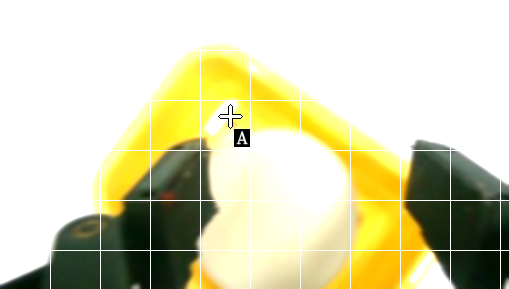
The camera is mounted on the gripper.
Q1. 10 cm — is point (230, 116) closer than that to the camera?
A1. no

